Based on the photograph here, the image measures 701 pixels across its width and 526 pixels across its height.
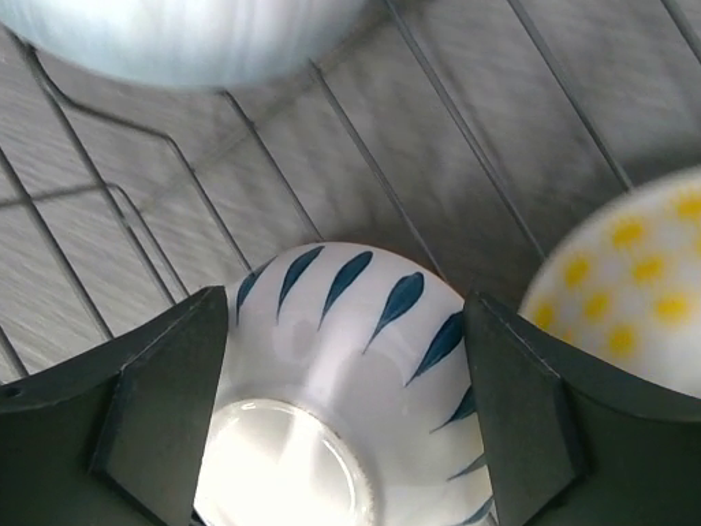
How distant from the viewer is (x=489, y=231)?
0.602 ft

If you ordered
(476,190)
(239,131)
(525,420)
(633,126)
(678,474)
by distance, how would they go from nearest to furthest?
(678,474) < (525,420) < (633,126) < (476,190) < (239,131)

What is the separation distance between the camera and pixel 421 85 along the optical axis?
0.588 feet

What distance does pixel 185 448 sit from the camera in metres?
0.114

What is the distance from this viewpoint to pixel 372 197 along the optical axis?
7.71 inches

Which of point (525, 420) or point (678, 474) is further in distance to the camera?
point (525, 420)

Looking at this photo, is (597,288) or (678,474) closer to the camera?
(678,474)

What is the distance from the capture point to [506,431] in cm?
11.1

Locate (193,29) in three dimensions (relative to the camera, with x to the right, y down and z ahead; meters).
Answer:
(-0.032, -0.048, 0.108)

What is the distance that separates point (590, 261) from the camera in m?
0.137

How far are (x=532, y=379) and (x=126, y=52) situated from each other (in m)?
0.104

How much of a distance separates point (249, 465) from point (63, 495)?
0.253 feet

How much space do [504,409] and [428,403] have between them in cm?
2.4

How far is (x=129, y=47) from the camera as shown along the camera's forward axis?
11.0 centimetres

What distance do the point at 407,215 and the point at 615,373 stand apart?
113mm

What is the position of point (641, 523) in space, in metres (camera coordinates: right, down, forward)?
(0.034, 0.031, 0.064)

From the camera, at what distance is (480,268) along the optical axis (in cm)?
18.8
